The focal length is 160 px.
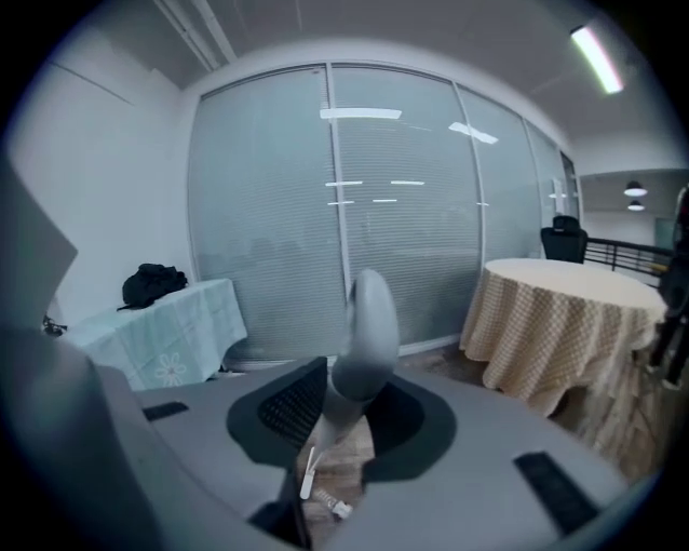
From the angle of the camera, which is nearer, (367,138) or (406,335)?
(367,138)

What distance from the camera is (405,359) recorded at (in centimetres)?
112.3

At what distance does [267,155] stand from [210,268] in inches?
33.14

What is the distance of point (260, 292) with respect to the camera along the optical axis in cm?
100.2

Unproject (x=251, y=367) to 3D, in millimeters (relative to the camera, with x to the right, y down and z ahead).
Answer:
(-738, 724, 1076)

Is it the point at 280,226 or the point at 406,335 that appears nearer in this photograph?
the point at 280,226

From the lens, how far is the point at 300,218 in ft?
3.07

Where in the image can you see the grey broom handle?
(363,323)

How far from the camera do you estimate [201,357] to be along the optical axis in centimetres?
59.1

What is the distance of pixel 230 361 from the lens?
42.55 inches

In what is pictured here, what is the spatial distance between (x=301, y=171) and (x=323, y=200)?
231 mm

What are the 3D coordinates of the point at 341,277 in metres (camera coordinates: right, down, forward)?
(-0.017, 0.011, 1.021)

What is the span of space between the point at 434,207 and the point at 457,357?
111.6 centimetres

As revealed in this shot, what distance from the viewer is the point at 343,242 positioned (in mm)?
977

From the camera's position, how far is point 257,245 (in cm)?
94.5

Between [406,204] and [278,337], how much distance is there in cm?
125.2

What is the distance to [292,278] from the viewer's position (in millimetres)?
1000
